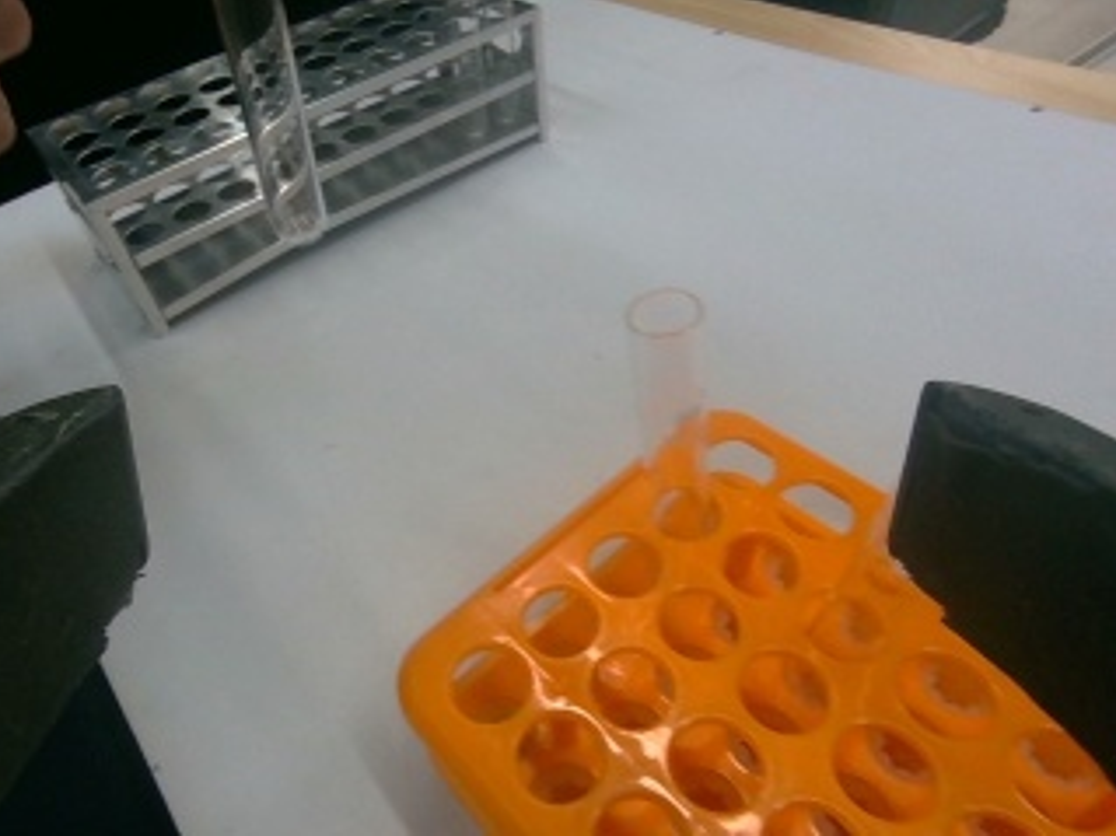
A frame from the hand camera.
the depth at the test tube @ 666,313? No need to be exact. around 15 centimetres
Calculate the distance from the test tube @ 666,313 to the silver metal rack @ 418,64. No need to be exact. around 27 centimetres
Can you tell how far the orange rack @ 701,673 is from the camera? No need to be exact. around 17 centimetres
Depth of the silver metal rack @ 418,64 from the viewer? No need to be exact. around 37 centimetres
